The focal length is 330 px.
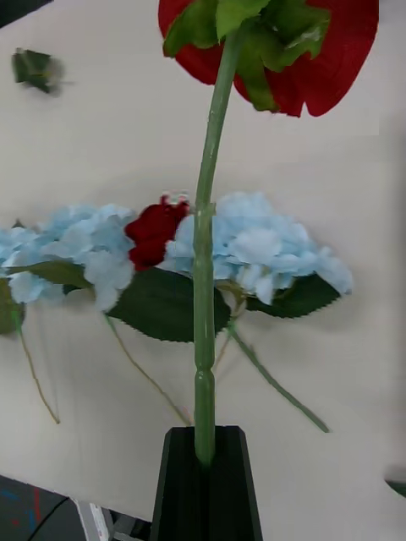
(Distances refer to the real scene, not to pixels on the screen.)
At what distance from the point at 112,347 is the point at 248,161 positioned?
11.76 inches

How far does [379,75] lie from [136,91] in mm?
267

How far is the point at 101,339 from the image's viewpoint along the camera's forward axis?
46.3 cm

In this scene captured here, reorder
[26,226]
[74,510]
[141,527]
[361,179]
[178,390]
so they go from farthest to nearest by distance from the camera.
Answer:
1. [74,510]
2. [141,527]
3. [26,226]
4. [178,390]
5. [361,179]

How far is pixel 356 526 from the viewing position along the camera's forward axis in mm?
346

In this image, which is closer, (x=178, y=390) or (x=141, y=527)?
(x=178, y=390)

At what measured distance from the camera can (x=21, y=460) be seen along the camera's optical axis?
560 mm

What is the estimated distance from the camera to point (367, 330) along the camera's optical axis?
0.325m

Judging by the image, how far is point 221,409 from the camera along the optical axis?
0.398 meters

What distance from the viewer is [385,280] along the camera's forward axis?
1.033 ft

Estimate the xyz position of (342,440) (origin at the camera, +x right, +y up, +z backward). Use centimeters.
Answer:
(15.0, -17.7, -34.4)

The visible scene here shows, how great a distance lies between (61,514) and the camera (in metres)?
1.619

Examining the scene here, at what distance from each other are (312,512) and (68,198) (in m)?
0.493

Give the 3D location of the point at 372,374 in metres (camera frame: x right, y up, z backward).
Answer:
(0.172, -0.102, -0.327)

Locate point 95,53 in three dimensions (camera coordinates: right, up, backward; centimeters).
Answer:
(-13.4, 28.3, -42.6)

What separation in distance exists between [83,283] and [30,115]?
28.2cm

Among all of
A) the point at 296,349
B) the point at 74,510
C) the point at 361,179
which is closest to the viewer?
the point at 361,179

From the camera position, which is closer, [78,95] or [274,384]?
[274,384]

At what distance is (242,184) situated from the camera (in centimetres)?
36.3

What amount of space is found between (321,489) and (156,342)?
0.815ft

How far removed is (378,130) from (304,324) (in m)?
0.200

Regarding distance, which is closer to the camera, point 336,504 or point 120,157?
point 336,504

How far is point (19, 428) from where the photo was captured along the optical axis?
555 mm
